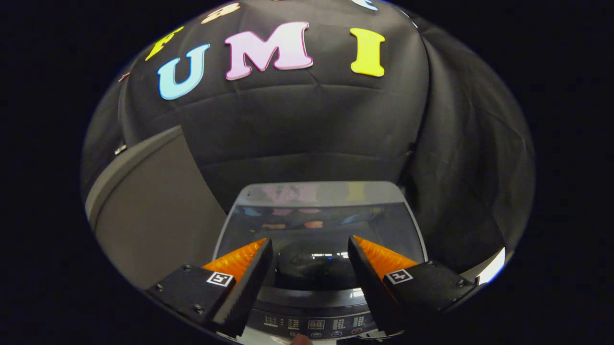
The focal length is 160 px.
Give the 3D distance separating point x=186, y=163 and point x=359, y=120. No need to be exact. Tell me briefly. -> Straight line: 63 centimeters.
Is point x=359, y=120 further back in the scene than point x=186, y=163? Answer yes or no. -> yes
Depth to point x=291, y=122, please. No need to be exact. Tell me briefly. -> Depth: 59 centimeters.
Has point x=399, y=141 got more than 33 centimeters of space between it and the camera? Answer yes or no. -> yes
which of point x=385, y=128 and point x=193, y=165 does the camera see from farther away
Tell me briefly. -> Farther: point x=385, y=128
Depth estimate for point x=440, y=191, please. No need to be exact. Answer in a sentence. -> I'd estimate 56 centimeters.
